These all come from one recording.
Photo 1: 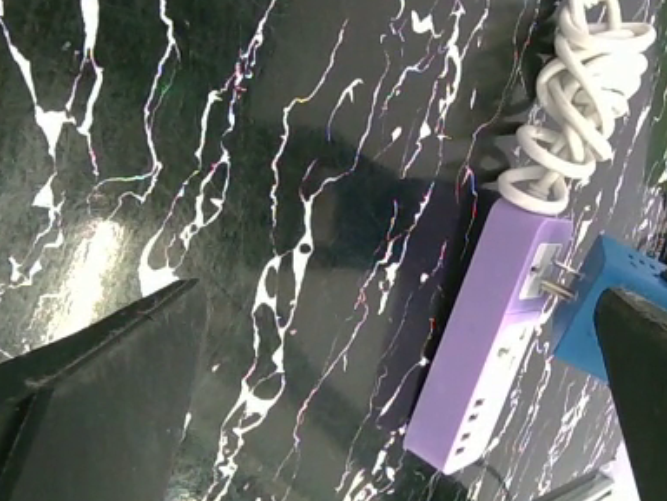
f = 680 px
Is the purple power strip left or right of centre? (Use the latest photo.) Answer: right
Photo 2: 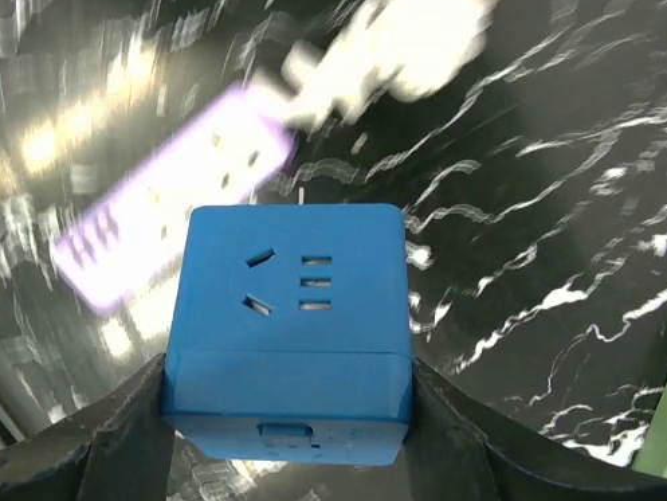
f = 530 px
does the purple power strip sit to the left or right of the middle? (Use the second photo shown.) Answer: left
